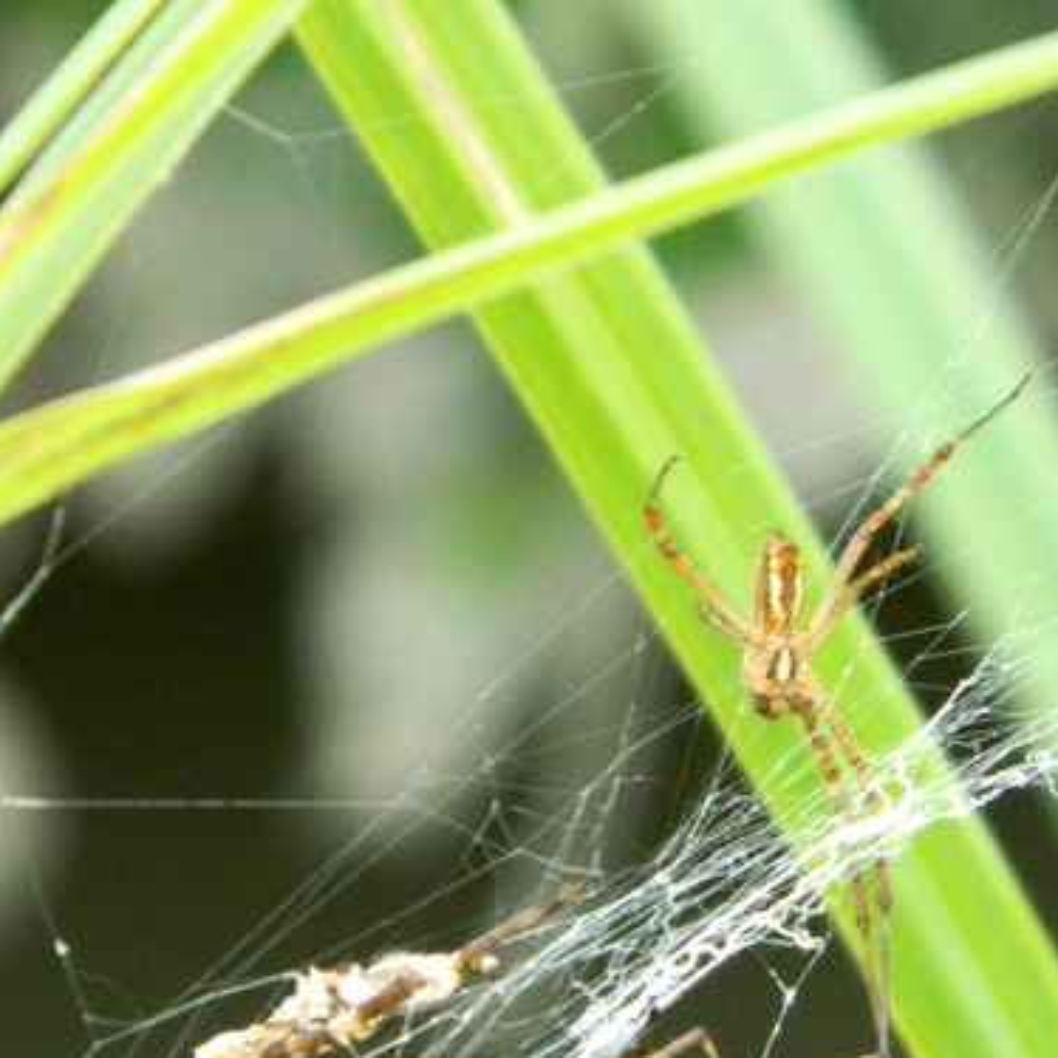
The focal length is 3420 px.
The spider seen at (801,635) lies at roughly 13.6 centimetres from the camera.
